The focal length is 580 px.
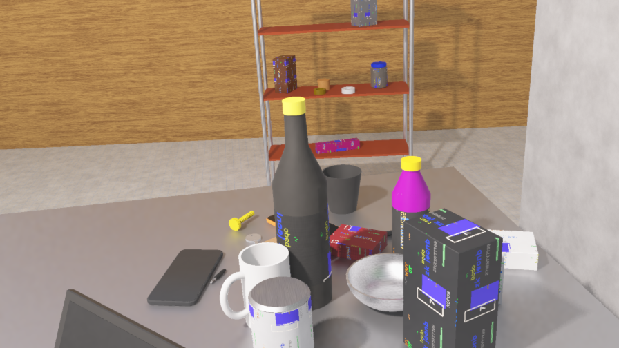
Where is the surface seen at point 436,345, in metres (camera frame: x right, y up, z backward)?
(0.150, -0.204, -0.694)

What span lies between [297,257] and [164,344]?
1.066 ft

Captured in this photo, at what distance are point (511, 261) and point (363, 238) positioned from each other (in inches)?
9.27

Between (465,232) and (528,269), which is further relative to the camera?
(528,269)

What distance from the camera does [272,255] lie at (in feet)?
2.71

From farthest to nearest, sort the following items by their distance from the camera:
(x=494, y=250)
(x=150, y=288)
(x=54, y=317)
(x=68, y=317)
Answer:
(x=150, y=288), (x=54, y=317), (x=494, y=250), (x=68, y=317)

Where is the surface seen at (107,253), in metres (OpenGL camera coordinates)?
(-0.359, -0.141, -1.040)

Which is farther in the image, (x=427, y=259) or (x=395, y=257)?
(x=395, y=257)

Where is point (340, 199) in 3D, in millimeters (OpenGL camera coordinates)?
(60, -49, -1117)

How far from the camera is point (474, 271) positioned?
63.9cm

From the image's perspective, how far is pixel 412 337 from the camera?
0.74 metres

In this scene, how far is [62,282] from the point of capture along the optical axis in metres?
0.95

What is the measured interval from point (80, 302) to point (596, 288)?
0.96 m

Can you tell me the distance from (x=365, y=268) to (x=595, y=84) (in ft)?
1.85

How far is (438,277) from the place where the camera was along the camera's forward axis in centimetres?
66.0

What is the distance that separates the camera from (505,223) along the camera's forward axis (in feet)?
3.48

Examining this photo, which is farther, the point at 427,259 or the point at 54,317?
the point at 54,317

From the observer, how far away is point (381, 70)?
2.55 metres

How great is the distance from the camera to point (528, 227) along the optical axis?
1386mm

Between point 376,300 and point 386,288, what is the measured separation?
3.52 inches

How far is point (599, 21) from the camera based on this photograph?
3.410 ft

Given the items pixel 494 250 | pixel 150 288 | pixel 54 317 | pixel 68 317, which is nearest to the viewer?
pixel 68 317

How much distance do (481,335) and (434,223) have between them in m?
0.14
